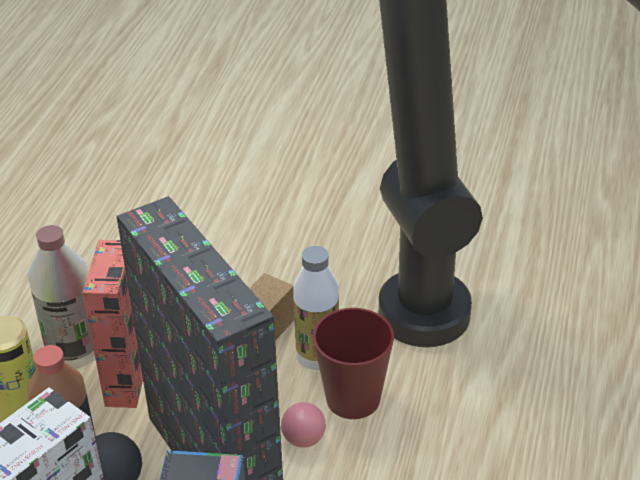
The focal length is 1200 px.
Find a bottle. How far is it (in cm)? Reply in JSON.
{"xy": [61, 297], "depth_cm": 136.1}
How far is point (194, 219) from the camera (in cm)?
164.7
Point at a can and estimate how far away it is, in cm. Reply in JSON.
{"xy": [14, 365], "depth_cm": 129.9}
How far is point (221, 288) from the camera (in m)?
1.095
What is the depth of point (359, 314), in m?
1.360
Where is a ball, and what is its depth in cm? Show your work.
Location: (303, 424)
Endpoints: (303, 402), (303, 447)
Span in pixels = 447 - 402 = 45 px
Real span: about 4.9 cm
Depth = focal length * real span / span in pixels = 1200 * 4.9 / 45 = 130.7 cm
